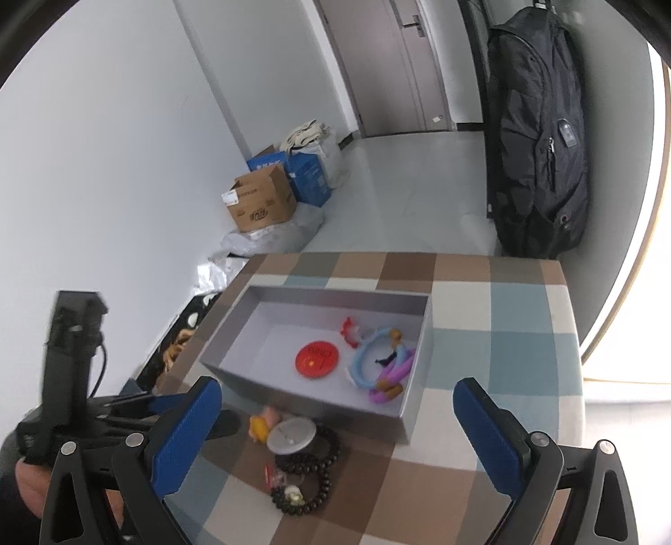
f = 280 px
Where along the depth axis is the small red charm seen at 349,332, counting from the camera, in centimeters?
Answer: Maybe 24.5 centimetres.
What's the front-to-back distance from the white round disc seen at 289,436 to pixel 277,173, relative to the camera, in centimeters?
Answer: By about 95.5 centimetres.
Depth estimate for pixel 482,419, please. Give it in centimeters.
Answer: 7.3 centimetres or so.
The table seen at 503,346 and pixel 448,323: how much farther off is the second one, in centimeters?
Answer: That's about 3.9 centimetres.
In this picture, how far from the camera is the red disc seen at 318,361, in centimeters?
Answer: Somewhere near 24.8 centimetres.
